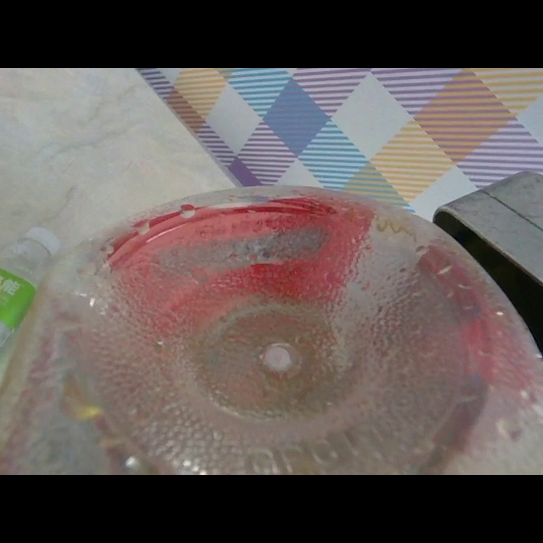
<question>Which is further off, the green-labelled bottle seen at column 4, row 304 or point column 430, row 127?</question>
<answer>point column 430, row 127</answer>
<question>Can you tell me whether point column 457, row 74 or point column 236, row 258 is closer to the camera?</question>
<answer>point column 236, row 258</answer>
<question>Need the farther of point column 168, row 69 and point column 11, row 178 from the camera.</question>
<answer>point column 168, row 69</answer>
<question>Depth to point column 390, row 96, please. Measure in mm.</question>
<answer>roughly 548 millimeters</answer>
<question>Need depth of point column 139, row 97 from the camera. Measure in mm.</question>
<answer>roughly 643 millimeters</answer>
